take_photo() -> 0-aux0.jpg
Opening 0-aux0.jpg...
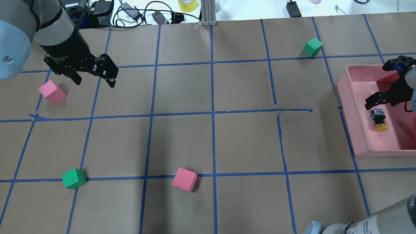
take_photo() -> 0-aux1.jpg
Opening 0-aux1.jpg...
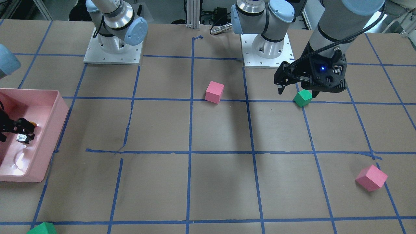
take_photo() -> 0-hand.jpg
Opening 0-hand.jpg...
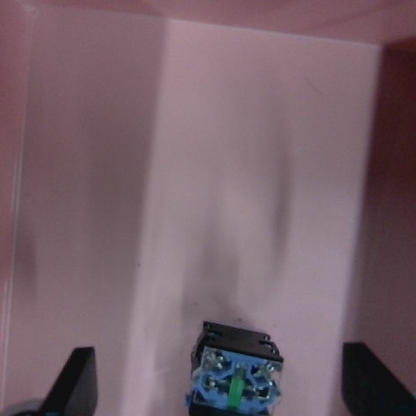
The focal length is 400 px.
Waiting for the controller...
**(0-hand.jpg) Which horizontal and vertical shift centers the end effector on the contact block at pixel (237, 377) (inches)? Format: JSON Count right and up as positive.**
{"right_in": 0.3, "up_in": -0.4}

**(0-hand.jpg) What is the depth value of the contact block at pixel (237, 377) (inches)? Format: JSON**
{"value_in": 6.4}

